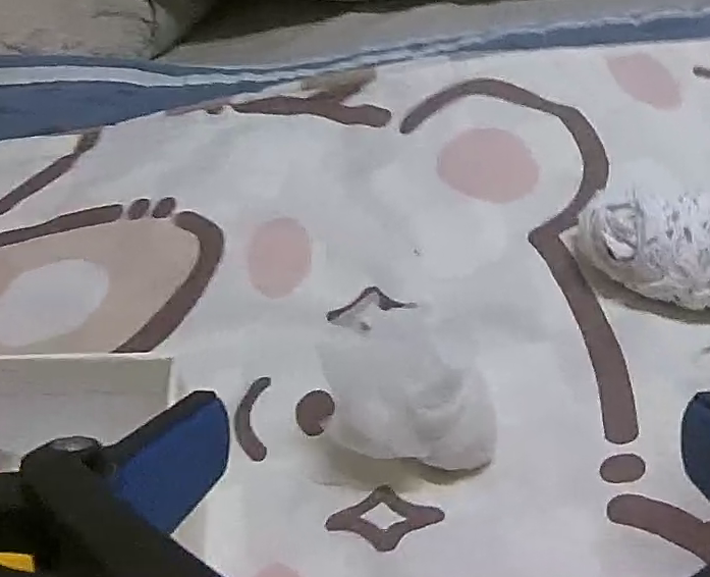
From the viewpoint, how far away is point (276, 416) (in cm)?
28.0

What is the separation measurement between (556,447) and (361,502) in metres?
0.068

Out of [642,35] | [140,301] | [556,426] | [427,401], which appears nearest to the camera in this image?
[427,401]

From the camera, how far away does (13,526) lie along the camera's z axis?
93mm

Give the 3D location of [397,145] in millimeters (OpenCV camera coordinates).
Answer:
(20, -70, 368)

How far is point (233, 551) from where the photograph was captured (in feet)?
0.791

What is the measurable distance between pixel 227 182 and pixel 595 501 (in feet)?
0.763

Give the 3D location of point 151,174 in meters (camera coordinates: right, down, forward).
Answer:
(-0.107, -0.057, 0.385)

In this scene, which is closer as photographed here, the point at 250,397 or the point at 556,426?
the point at 556,426

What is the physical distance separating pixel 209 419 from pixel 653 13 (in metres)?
0.457

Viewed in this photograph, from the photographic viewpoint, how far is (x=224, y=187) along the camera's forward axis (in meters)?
0.369

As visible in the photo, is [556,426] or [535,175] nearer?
[556,426]

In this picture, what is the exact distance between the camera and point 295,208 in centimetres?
35.4

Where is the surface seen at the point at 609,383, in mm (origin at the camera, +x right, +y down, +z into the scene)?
(91, 35, 263)

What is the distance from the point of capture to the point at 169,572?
73 millimetres

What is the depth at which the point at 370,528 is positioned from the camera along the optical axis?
0.237 metres

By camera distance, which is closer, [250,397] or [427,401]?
[427,401]

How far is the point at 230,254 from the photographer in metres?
0.341

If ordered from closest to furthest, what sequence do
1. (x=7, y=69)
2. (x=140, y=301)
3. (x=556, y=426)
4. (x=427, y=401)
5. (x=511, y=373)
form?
(x=427, y=401)
(x=556, y=426)
(x=511, y=373)
(x=140, y=301)
(x=7, y=69)

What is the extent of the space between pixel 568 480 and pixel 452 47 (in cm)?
31.6

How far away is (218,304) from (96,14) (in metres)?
0.283

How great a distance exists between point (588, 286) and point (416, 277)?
0.071 metres

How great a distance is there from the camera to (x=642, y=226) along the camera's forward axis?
0.891 ft
